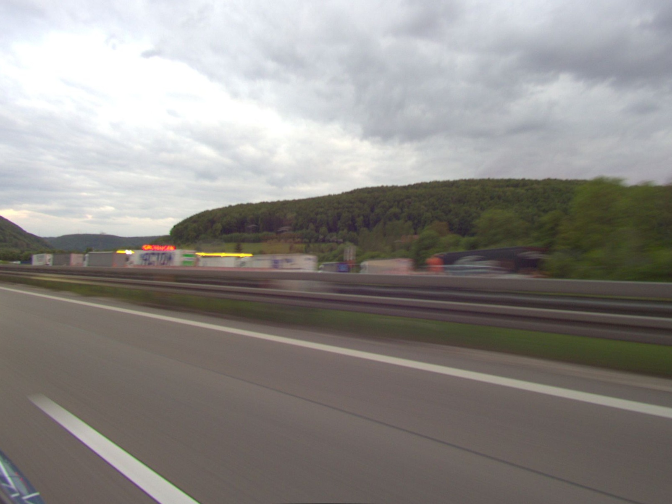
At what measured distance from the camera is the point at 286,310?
11.0 m

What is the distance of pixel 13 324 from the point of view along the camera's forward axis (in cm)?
958

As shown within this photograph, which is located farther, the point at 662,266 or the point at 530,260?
the point at 662,266

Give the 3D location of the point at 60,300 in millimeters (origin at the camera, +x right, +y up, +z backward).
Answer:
(-10079, -1737, -15139)

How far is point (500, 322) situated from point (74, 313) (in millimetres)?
10977

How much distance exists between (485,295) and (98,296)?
14849 mm

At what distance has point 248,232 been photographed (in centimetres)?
5295

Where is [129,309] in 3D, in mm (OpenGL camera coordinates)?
(-6094, -1642, -12257)

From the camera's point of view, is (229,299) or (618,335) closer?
(618,335)

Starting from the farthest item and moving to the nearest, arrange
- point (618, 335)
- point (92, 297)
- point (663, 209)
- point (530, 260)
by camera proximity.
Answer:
point (663, 209)
point (530, 260)
point (92, 297)
point (618, 335)

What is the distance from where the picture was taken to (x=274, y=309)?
11.4m

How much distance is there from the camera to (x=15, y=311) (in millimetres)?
12136

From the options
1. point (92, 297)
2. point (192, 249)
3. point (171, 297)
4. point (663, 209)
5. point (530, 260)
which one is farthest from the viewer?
point (663, 209)

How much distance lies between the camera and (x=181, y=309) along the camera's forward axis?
12.4 metres

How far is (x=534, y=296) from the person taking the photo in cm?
906

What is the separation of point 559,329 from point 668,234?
316 ft

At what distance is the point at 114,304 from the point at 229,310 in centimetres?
477

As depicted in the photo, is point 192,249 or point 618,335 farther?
point 192,249

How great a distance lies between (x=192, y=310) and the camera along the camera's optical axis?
485 inches

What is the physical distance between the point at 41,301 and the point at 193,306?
22.3 feet

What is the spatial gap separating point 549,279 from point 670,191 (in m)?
94.0

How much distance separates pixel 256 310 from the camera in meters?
11.5

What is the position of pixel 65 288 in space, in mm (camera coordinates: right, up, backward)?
(-13253, -1726, -20269)
